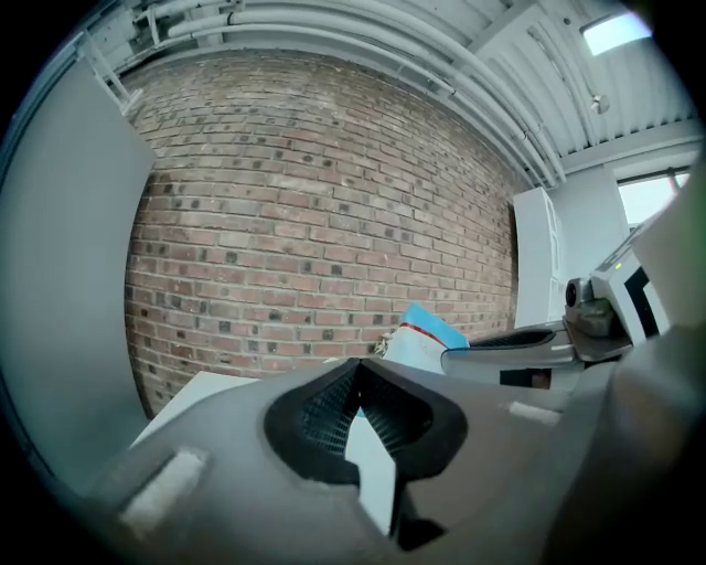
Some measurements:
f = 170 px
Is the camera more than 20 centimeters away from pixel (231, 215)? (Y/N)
Y
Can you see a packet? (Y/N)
Y
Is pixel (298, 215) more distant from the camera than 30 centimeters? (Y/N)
Y
